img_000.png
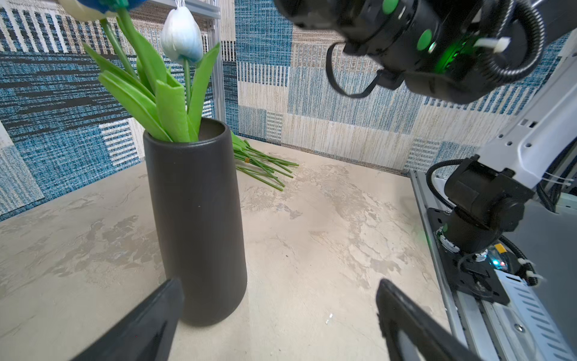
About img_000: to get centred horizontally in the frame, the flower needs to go right.
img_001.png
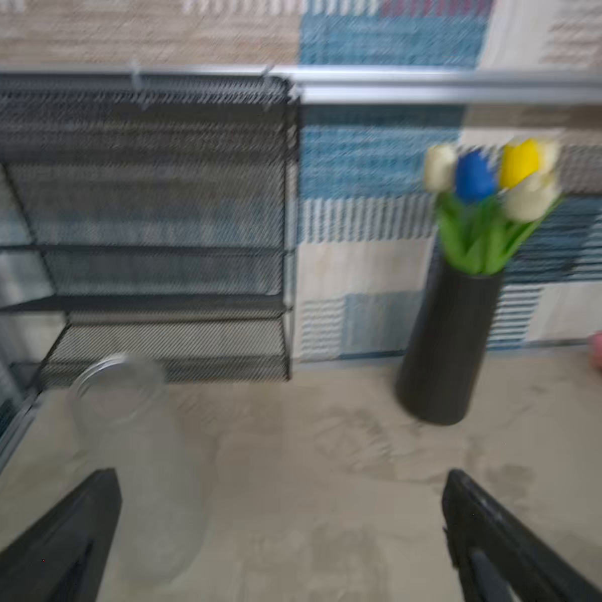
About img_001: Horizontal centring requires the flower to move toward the left.
